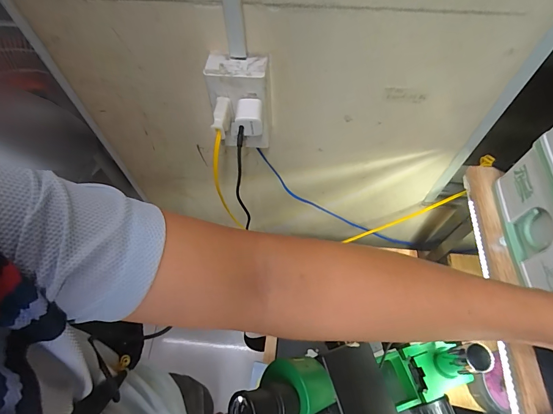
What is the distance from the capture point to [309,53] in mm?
390

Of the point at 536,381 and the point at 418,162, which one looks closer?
the point at 536,381

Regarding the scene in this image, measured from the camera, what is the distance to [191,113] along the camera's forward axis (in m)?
0.493

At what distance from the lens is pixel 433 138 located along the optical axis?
1.561ft

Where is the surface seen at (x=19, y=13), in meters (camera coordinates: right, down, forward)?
(-0.292, -0.220, 0.378)

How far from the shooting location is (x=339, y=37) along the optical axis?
0.364 meters

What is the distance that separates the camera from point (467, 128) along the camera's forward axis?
453 mm

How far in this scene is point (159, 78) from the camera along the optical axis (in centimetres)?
43.6

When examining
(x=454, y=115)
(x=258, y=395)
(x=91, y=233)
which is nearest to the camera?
(x=91, y=233)

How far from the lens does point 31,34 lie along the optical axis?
0.403m

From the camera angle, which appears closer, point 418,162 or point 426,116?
point 426,116

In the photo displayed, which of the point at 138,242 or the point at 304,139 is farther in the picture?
the point at 304,139

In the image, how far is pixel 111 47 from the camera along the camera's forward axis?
1.249 feet

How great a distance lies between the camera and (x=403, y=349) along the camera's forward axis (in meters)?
0.432

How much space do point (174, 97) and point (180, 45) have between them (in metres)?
0.094

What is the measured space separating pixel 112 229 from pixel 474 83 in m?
0.408

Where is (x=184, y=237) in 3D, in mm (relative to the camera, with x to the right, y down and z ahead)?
(-64, 21, 232)

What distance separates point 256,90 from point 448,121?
26.2 cm

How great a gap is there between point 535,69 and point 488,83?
4.5 cm

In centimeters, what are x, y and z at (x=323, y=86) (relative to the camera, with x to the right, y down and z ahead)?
(6.0, -15.6, 43.1)

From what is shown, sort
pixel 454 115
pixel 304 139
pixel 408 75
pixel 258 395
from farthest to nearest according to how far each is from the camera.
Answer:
1. pixel 304 139
2. pixel 454 115
3. pixel 408 75
4. pixel 258 395

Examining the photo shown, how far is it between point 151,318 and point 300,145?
14.21 inches

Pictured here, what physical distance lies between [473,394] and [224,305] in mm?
564
